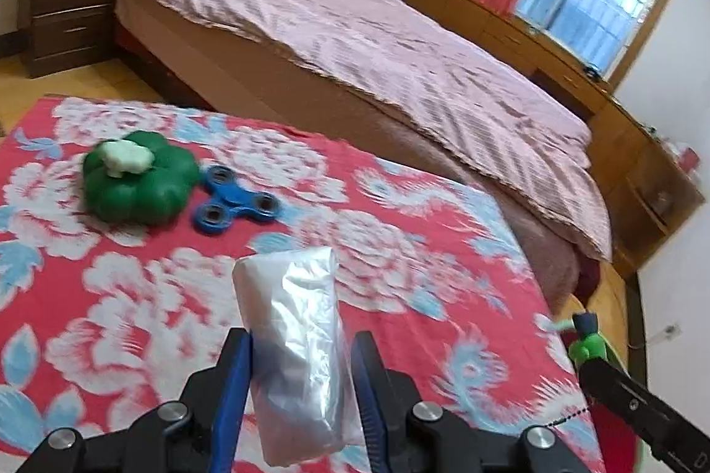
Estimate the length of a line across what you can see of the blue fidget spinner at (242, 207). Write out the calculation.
Actual span ≈ 5.4 cm
Edge pixels: (212, 199), (278, 217)
Span in pixels = sqrt((278 - 212)^2 + (217 - 199)^2) = 68 px
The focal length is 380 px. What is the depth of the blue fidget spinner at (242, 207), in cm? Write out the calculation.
Depth = focal length * actual span / span in pixels = 380 * 5.4 / 68 = 30.2 cm
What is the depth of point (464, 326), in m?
0.295
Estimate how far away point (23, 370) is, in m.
0.160
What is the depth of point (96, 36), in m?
1.287
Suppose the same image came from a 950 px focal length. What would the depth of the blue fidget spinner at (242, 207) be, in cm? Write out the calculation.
Depth = focal length * actual span / span in pixels = 950 * 5.4 / 68 = 75.4 cm
